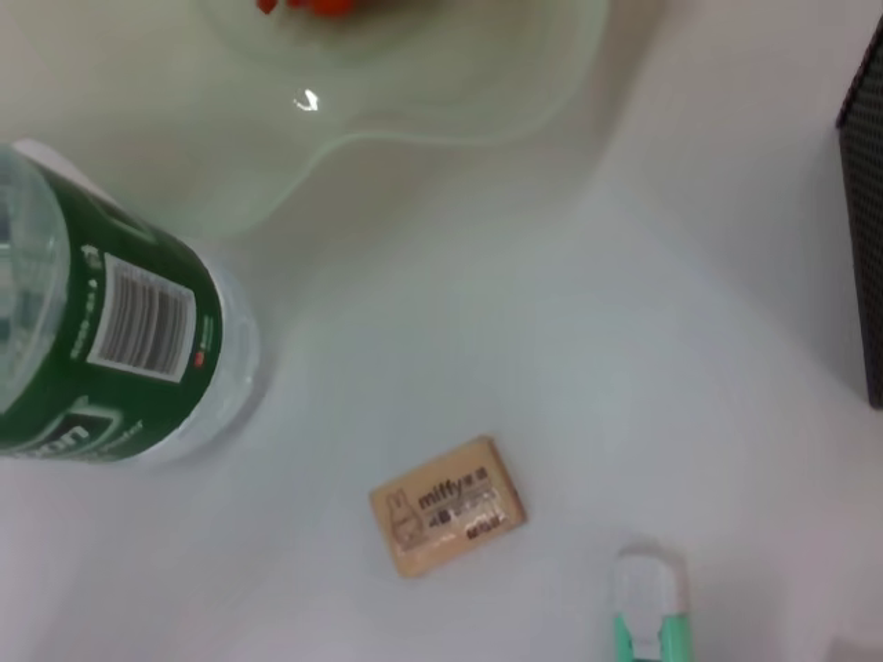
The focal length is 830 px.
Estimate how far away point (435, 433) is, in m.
0.208
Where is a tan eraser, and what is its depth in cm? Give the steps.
Pixel: (446, 524)
Endpoints: (385, 537), (509, 476)
Size in the image = √((509 − 385)² + (537 − 476)²) = 138 px
Real size ≈ 3.2 cm
Distance from the camera = focal length × real size / size in the image = 830 × 3.2 / 138 = 19.2 cm
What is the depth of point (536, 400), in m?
0.204
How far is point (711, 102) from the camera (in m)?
0.209
